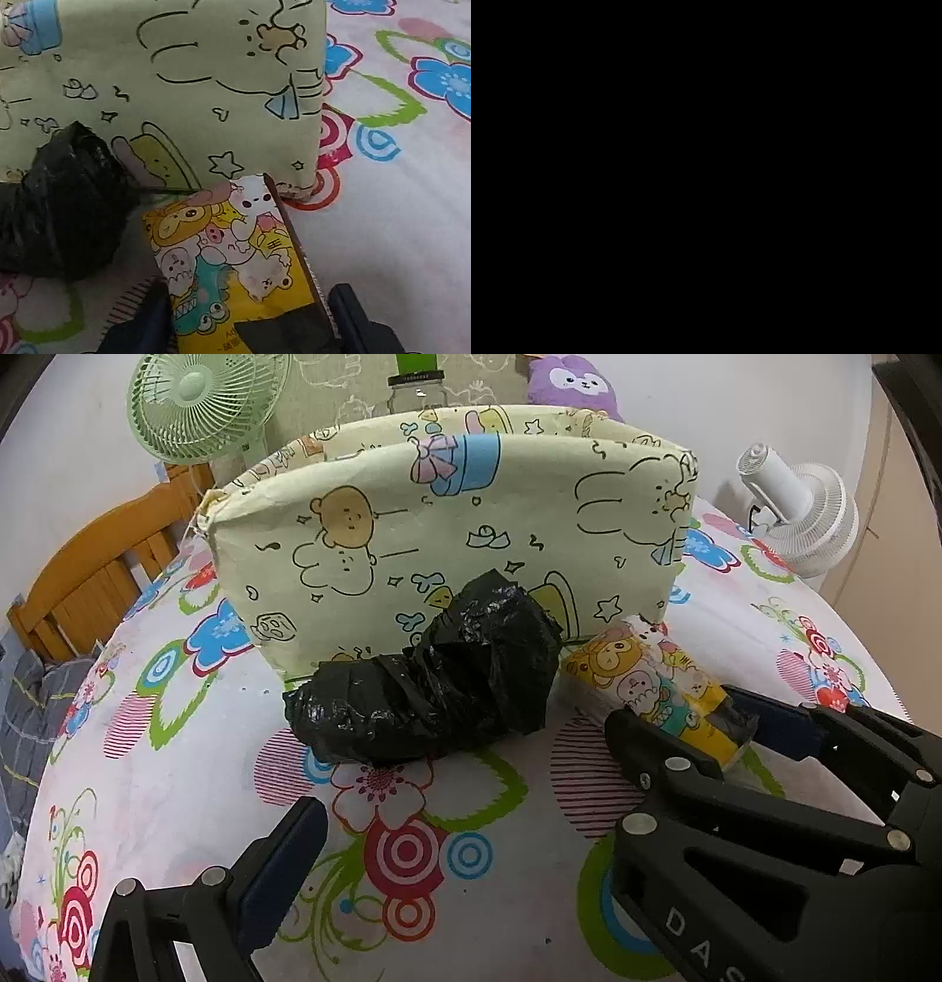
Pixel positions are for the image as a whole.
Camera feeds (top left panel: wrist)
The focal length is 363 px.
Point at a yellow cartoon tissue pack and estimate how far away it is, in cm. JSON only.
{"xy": [242, 292], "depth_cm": 10.5}
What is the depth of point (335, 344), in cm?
9.4
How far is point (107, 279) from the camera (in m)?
0.14
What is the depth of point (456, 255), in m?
0.13
